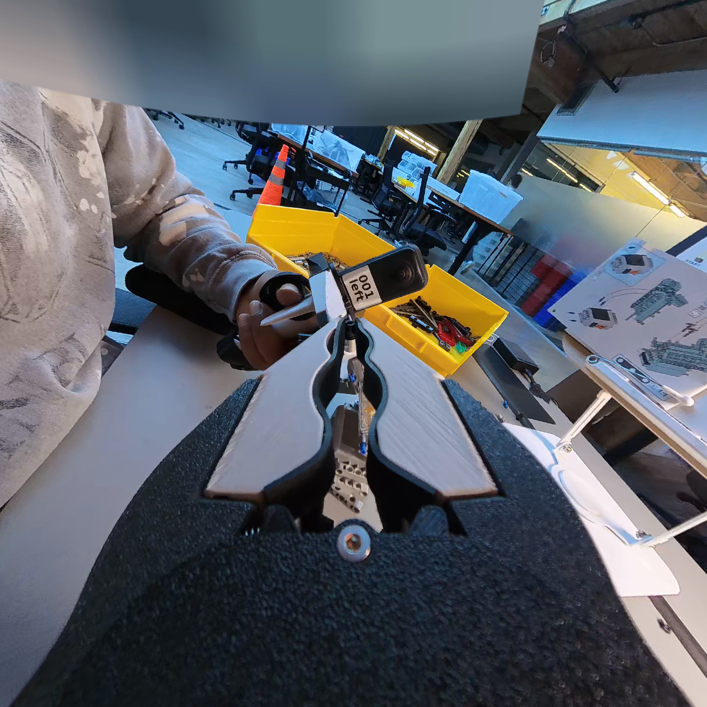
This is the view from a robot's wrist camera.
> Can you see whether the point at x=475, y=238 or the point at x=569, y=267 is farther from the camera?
The point at x=569, y=267.
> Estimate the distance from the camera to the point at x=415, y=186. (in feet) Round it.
14 feet.
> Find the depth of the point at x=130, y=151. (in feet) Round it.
1 foot.
